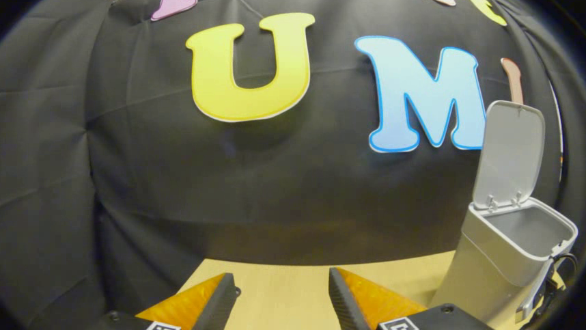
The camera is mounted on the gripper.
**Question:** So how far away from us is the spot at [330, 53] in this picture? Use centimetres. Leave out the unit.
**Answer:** 48.6

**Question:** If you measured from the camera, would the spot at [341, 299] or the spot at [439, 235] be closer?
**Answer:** spot at [341, 299]

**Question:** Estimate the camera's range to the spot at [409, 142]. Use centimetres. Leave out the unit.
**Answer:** 49.4

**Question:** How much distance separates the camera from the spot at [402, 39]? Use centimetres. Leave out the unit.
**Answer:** 46.1

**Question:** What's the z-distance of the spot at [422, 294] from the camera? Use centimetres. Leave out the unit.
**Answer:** 40.8

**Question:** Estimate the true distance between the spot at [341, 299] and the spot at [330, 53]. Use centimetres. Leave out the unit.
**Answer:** 56.6

